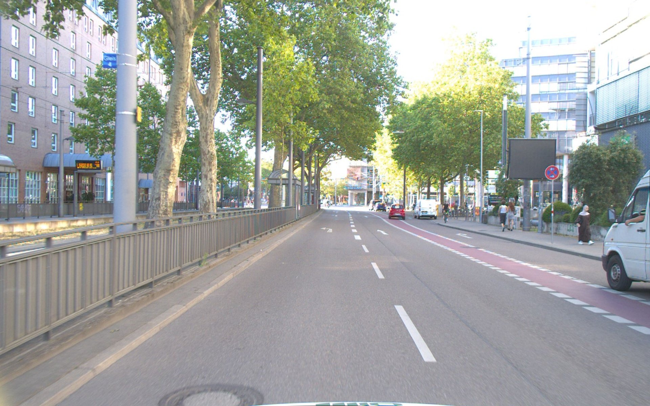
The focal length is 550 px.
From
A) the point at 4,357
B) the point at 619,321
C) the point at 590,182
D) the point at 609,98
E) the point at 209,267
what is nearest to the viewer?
the point at 4,357

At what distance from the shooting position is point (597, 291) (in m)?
10.7

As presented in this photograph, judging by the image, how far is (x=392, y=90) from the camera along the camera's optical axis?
41734 mm

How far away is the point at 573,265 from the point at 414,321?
32.9ft

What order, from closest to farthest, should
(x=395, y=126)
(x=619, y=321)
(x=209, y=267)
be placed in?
(x=619, y=321) → (x=209, y=267) → (x=395, y=126)

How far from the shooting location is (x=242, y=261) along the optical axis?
13299 mm

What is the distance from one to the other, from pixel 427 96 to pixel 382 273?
52.0 meters

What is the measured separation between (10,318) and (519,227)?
32.8m

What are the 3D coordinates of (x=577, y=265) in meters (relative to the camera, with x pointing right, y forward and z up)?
(7.05, 15.58, -1.80)

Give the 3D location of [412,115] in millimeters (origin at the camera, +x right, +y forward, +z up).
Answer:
(10272, 68267, 10014)

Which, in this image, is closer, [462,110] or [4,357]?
[4,357]

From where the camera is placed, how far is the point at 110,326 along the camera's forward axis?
19.9ft

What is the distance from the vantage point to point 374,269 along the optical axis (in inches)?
517

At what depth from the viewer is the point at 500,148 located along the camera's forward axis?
2327 inches

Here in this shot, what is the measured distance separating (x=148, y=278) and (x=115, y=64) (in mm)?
2960

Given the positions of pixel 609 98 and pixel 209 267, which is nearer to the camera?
pixel 209 267

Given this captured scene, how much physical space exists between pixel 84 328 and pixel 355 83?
106 ft

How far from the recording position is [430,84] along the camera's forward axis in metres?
66.0

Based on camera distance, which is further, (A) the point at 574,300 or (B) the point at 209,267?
(B) the point at 209,267

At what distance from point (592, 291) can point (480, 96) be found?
55.0m

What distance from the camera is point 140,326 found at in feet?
21.1

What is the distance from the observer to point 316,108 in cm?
3699

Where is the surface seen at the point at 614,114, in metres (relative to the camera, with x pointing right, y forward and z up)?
(19.60, 37.72, 5.58)
